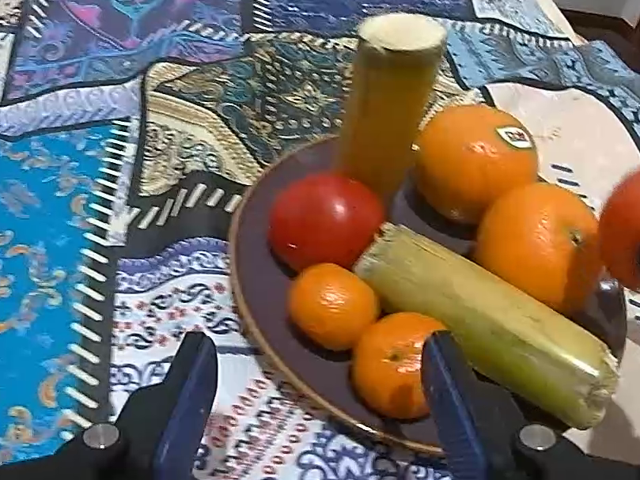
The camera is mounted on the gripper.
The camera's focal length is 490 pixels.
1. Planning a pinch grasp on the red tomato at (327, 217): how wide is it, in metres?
Approx. 0.041 m
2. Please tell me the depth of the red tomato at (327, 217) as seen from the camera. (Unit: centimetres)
Approx. 19.4 cm
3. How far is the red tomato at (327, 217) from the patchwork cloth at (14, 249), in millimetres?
Approx. 157 mm
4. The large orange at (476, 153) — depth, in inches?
Approx. 8.7 in
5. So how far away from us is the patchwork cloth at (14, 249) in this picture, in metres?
Approx. 0.207 m
